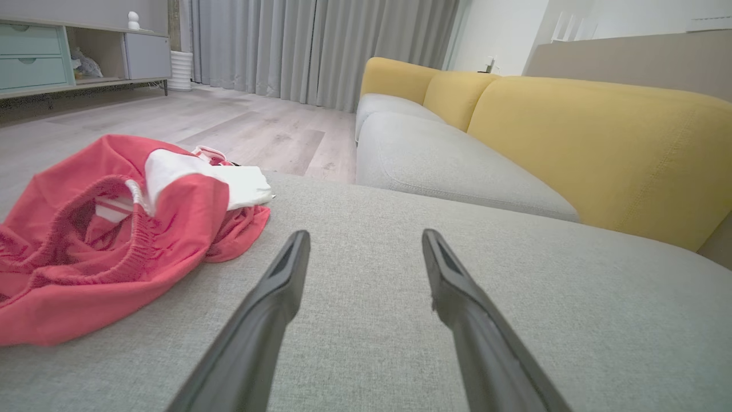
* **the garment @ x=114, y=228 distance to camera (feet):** 0.7
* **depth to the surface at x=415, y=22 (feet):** 10.7
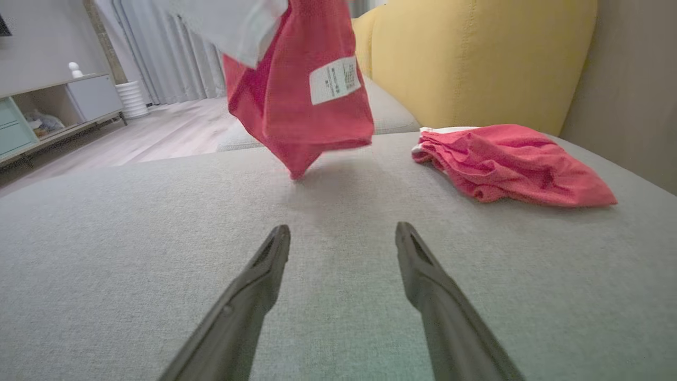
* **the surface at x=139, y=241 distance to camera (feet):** 0.9
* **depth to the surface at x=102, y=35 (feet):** 8.3
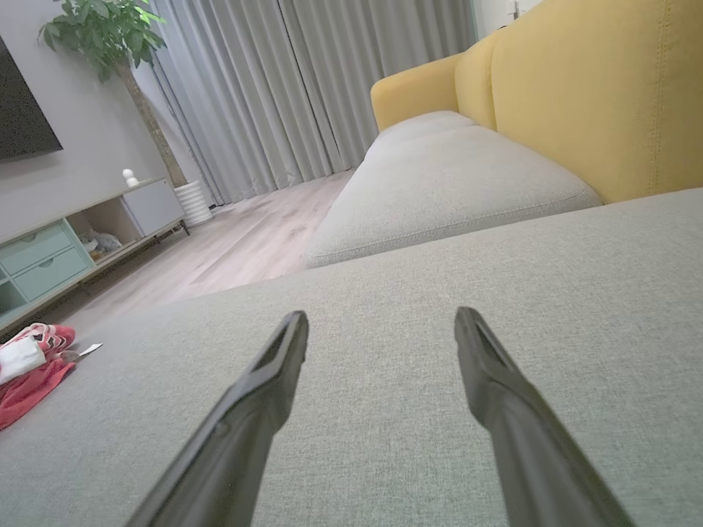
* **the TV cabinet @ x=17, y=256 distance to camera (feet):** 6.3
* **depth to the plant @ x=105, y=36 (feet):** 9.5
